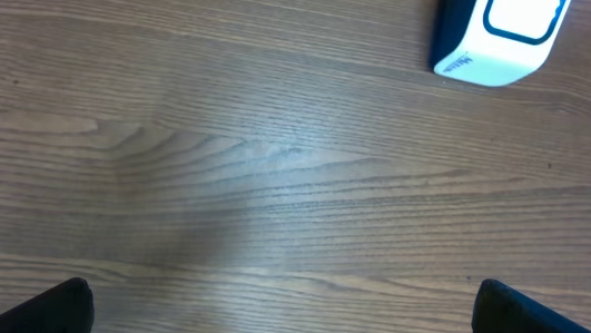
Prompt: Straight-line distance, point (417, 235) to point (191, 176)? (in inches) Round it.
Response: Around 9 inches, point to point.

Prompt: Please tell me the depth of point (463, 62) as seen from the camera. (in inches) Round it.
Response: Somewhere near 14 inches.

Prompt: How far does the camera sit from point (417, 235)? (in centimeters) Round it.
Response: Approximately 38 centimeters.

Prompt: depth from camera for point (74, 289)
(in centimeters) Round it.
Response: 9 centimeters from the camera.

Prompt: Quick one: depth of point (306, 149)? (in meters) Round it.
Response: Roughly 0.36 meters from the viewpoint.

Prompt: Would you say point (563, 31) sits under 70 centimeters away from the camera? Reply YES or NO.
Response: YES

